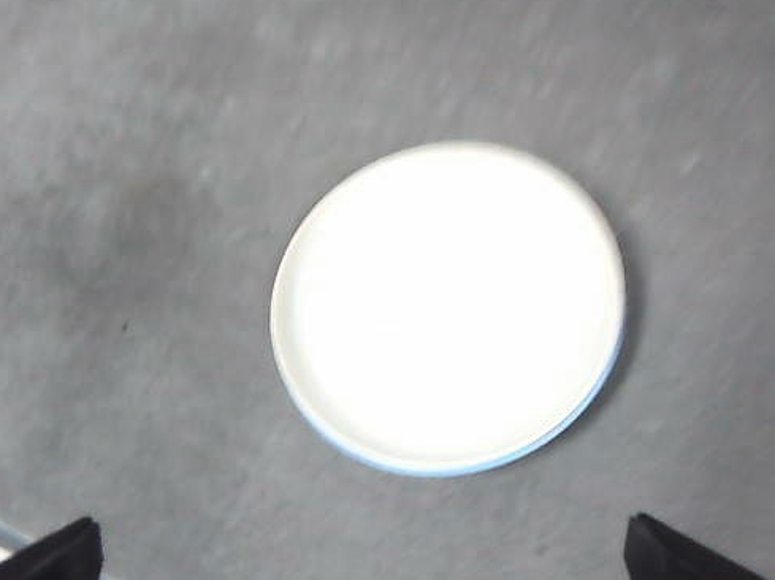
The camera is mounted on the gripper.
- L/R offset to the white plate near (447, 314) from the tips, in mm? Roughly is fine.
= right by 52
- if the hand moves 600 millimetres straight ahead, does it still fall short of the white plate near (447, 314)
= No
